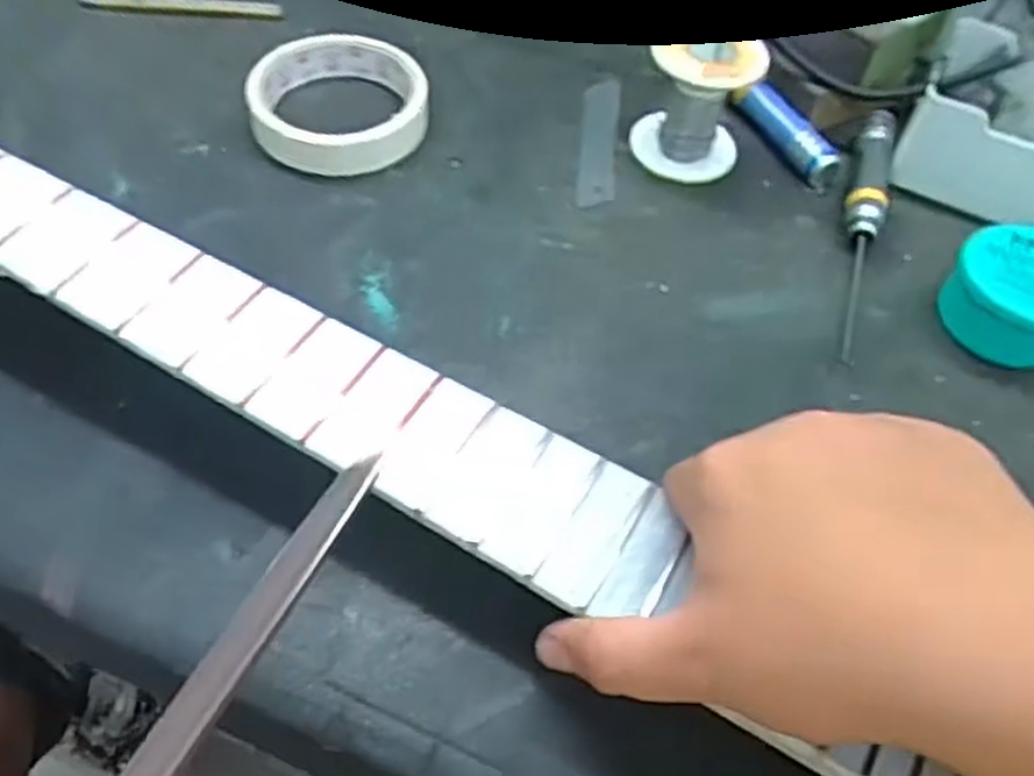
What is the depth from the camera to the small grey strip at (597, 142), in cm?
47.4
